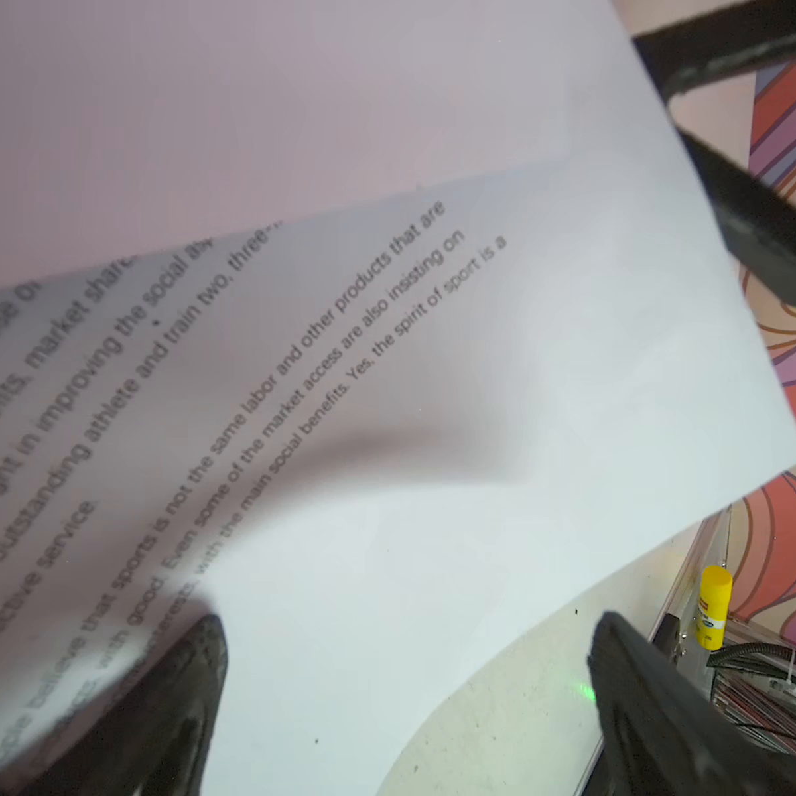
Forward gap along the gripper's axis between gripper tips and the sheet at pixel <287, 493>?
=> Projected onto the approach axis, the distance from the fingertips to the sheet at pixel <287, 493> comes to 2.0 cm.
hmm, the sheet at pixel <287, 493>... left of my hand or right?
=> The sheet at pixel <287, 493> is positioned to the gripper's left.
